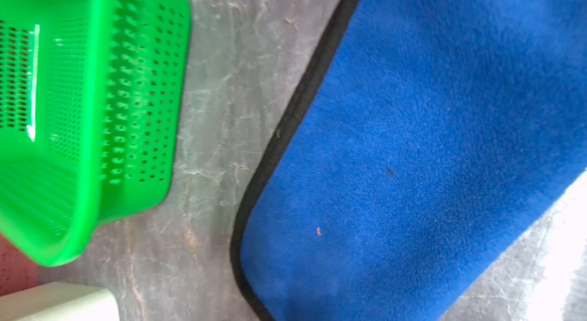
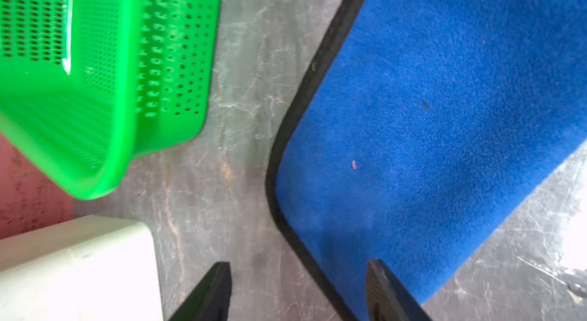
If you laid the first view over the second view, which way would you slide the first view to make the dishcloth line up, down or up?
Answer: up
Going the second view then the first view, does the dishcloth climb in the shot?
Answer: no
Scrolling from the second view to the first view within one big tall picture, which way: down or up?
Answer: up
